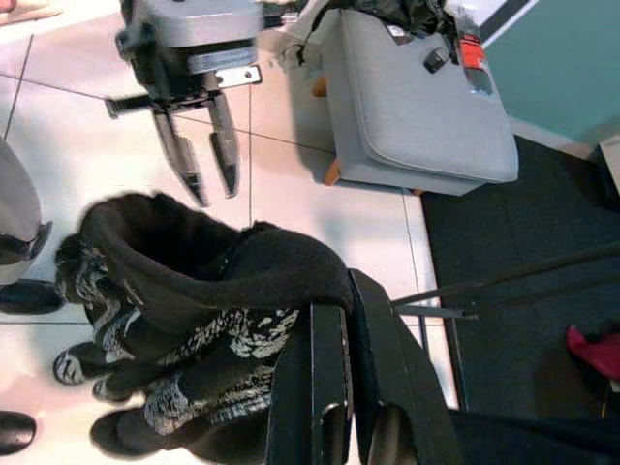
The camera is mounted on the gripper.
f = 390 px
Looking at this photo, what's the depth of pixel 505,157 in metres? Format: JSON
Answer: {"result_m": 1.083}
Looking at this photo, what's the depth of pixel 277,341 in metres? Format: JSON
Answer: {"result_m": 0.100}
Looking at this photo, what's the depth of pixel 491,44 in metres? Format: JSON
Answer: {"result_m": 1.346}
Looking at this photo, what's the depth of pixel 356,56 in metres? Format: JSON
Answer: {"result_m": 0.973}
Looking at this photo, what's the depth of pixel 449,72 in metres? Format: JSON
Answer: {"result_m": 1.088}
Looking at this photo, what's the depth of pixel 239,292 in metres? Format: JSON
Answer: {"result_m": 0.096}
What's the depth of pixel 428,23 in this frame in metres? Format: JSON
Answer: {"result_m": 1.045}
